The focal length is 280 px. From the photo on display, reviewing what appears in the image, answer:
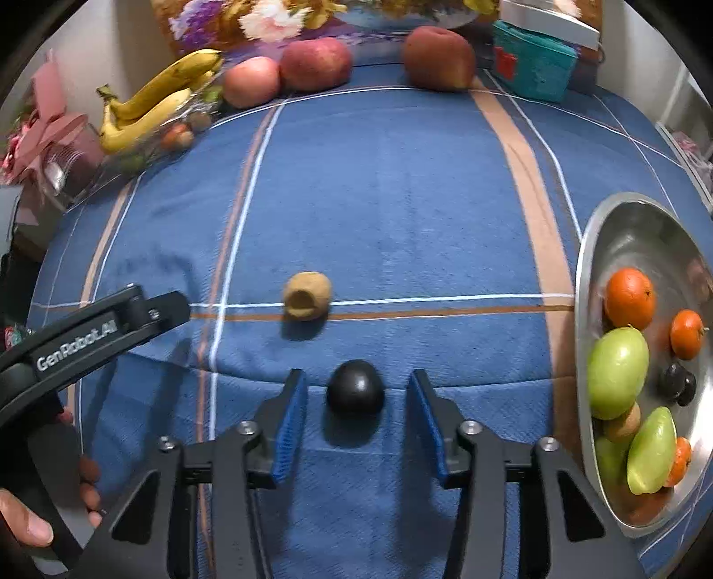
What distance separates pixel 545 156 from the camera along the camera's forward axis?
0.488ft

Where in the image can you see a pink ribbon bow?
(53, 129)

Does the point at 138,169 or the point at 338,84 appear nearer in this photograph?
the point at 338,84

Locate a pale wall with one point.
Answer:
(120, 40)

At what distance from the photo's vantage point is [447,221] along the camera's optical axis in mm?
147

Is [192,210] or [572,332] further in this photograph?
[192,210]

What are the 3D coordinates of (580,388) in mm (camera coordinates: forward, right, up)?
(82, 95, -35)

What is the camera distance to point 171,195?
20.6 cm

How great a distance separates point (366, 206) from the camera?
159mm

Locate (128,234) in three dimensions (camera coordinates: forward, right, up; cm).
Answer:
(20.6, -23.8, 7.6)

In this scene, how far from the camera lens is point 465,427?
0.07 meters

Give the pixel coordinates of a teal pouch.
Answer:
[532,67]

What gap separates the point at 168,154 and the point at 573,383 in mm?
429

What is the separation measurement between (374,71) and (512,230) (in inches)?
9.77

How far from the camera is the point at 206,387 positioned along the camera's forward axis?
0.462 feet

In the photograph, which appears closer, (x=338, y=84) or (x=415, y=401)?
(x=415, y=401)

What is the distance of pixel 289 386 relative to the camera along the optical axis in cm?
10.4

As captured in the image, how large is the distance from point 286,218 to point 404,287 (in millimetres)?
89

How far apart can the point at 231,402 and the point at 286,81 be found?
310 mm

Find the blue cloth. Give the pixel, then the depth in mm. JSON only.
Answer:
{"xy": [401, 200], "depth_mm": 156}

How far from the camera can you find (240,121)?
0.23 meters
